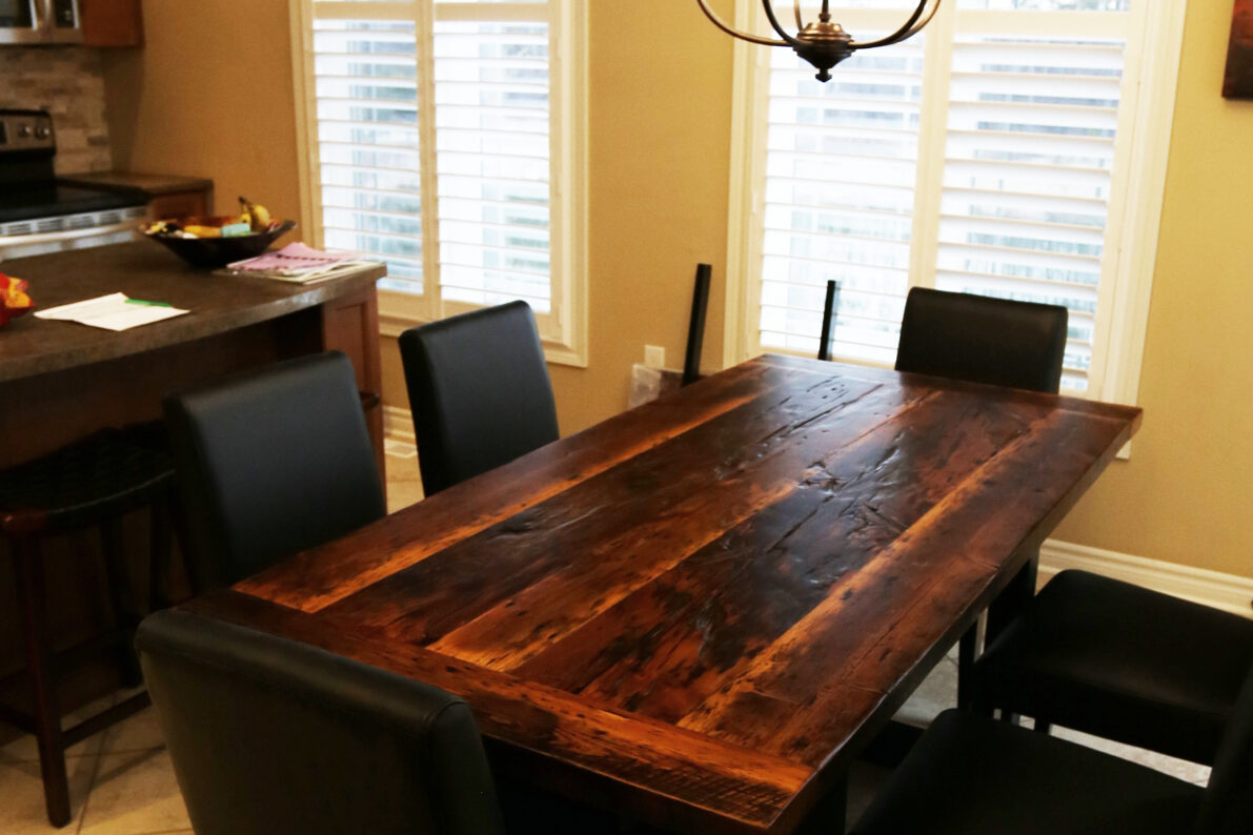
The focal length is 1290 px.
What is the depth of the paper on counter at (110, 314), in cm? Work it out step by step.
Opposite edges: (35, 312), (186, 311)
Physical span ~ 31.2 cm
Apparent span = sqrt((186 - 35)**2 + (312 - 311)**2) = 151 px
Depth = focal length * physical span / apparent span = 1290 * 31.2 / 151 = 266.5 cm
